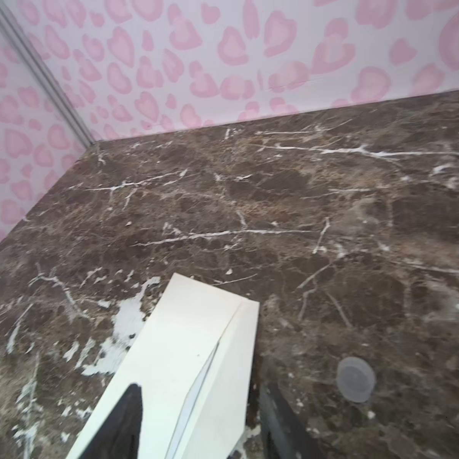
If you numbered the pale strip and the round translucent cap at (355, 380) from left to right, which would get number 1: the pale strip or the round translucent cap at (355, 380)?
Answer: the pale strip
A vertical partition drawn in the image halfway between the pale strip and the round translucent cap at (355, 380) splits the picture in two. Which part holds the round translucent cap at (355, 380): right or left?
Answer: right
